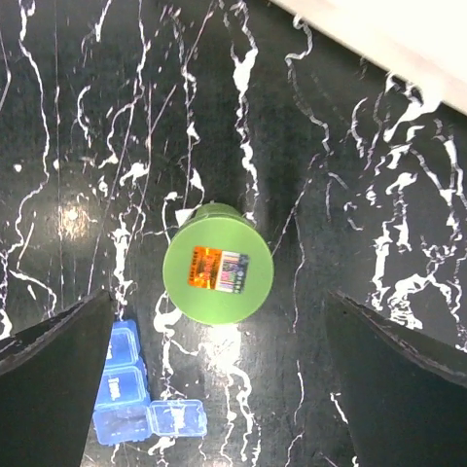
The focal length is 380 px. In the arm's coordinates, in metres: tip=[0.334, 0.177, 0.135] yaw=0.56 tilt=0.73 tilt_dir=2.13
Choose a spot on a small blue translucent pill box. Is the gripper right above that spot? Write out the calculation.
Small blue translucent pill box: at (125, 415)
Where the gripper would land: (217, 275)
Error right in the image ≈ -0.067 m
Error up in the image ≈ -0.121 m
Image right, in the arm's axes = (cos(yaw), sin(yaw)) = (cos(0.56), sin(0.56)) = (0.847, 0.531)
Image up, in the arm's axes = (-sin(yaw), cos(yaw)) = (-0.531, 0.847)
Move = error right × image right + error up × image up = -0.067 × (0.847, 0.531) + (-0.121) × (-0.531, 0.847) = (0.008, -0.138) m
Goal = tip + move = (0.334, 0.177) + (0.008, -0.138) = (0.342, 0.039) m
Length of the move = √(0.008² + (-0.138)²) = 0.138 m
Lined up (within 0.02 m)? 0.138 ≥ 0.02, so no
